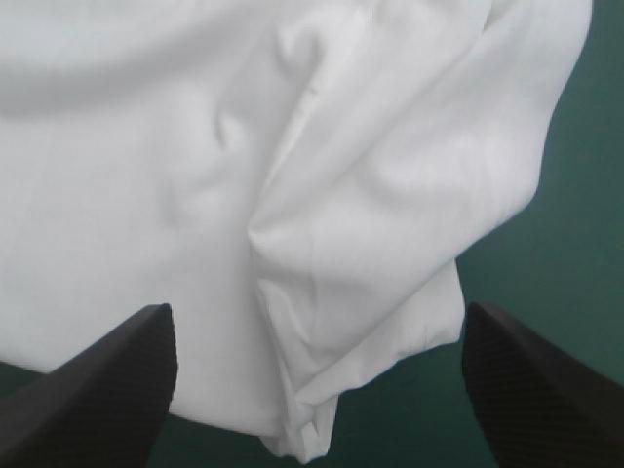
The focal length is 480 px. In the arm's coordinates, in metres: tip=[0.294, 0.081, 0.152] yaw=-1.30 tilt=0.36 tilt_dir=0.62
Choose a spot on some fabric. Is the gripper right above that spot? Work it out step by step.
Fabric: at (280, 170)
Where the gripper would land: (331, 300)
Error right in the picture ≈ -0.019 m
Error up in the picture ≈ 0.045 m
Picture right, in the arm's axes = (cos(yaw), sin(yaw)) = (cos(-1.30), sin(-1.30)) = (0.267, -0.964)
Picture up, in the arm's axes = (-sin(yaw), cos(yaw)) = (0.964, 0.267)
Move = error right × picture right + error up × picture up = -0.019 × (0.267, -0.964) + 0.045 × (0.964, 0.267) = (0.038, 0.030) m
New position = tip + move = (0.294, 0.081) + (0.038, 0.030) = (0.332, 0.111) m
Length of the move = √(0.038² + 0.030²) = 0.048 m
Lined up (within 0.02 m)? 0.048 ≥ 0.02, so no
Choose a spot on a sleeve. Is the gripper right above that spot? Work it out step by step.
Sleeve: at (408, 151)
Where the gripper would land: (331, 300)
Error right in the picture ≈ 0.025 m
Error up in the picture ≈ 0.052 m
Picture right, in the arm's axes = (cos(yaw), sin(yaw)) = (cos(-1.30), sin(-1.30)) = (0.267, -0.964)
Picture up, in the arm's axes = (-sin(yaw), cos(yaw)) = (0.964, 0.267)
Move = error right × picture right + error up × picture up = 0.025 × (0.267, -0.964) + 0.052 × (0.964, 0.267) = (0.057, -0.010) m
New position = tip + move = (0.294, 0.081) + (0.057, -0.010) = (0.351, 0.071) m
Length of the move = √(0.057² + (-0.010)²) = 0.058 m
Lined up (within 0.02 m)? 0.058 ≥ 0.02, so no
